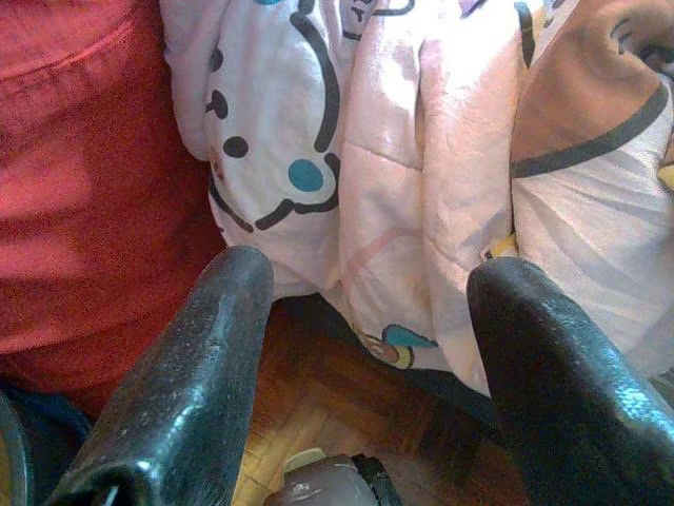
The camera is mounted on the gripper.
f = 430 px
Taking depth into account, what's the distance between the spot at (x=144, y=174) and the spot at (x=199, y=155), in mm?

52 millimeters

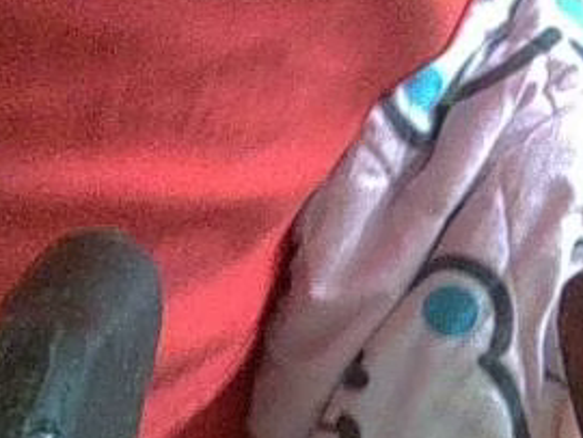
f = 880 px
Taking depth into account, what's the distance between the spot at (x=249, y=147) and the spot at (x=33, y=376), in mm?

165 millimeters

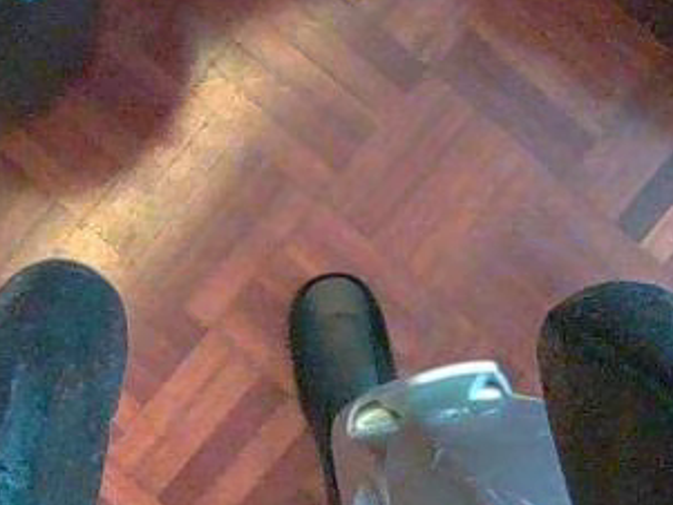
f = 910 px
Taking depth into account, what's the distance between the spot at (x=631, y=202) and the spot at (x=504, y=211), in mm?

94 millimeters

